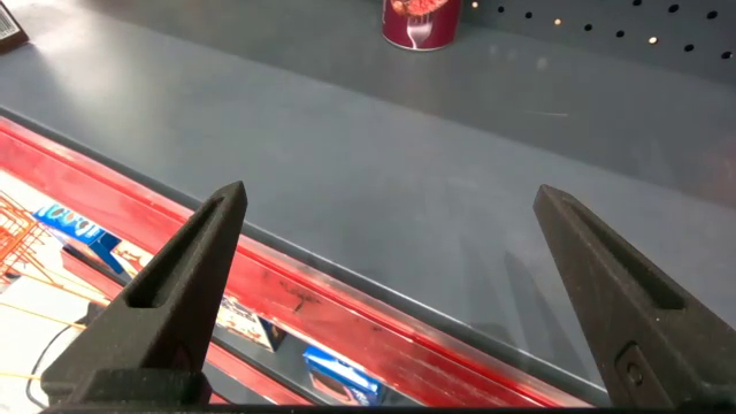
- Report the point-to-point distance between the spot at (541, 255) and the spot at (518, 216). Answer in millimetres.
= 31
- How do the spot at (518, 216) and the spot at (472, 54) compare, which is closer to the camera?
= spot at (518, 216)
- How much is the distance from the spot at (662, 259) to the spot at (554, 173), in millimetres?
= 83
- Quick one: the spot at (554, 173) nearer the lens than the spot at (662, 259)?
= no
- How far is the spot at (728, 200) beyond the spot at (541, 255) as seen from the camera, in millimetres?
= 35
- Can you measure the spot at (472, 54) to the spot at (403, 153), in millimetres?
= 148
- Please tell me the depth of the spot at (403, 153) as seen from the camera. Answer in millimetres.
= 275
